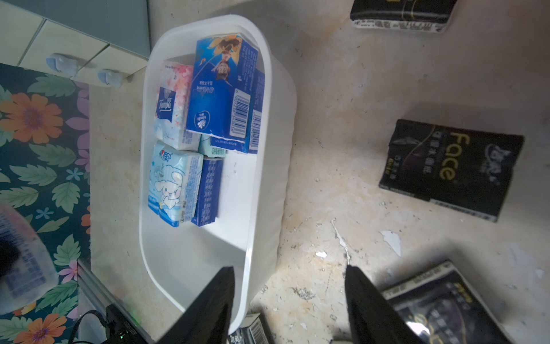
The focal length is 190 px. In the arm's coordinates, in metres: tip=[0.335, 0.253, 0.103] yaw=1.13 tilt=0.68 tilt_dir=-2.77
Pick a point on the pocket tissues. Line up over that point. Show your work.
Pocket tissues: at (222, 86)
Where the gripper would land: (333, 228)
Error right in the picture ≈ -0.068 m
Error up in the picture ≈ 0.107 m
Picture right, in the arm's axes = (cos(yaw), sin(yaw)) = (cos(1.13), sin(1.13)) = (0.427, 0.904)
Picture up, in the arm's axes = (-sin(yaw), cos(yaw)) = (-0.904, 0.427)
Move = error right * picture right + error up * picture up = -0.068 * (0.427, 0.904) + 0.107 * (-0.904, 0.427) = (-0.126, -0.016) m
Target = tip + move = (0.335, 0.253) + (-0.126, -0.016) = (0.209, 0.237) m
Distance to move = sqrt((-0.126)^2 + (-0.016)^2) = 0.127 m
Lined up before moving (within 0.02 m)? 0.127 >= 0.02, so no
